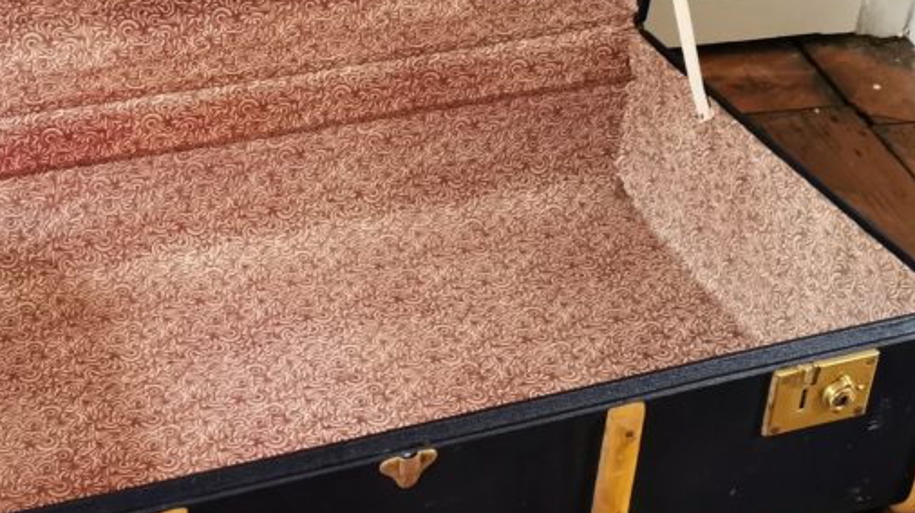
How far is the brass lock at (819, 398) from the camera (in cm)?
102.5
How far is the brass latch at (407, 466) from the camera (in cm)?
93.5
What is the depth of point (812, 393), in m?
1.017
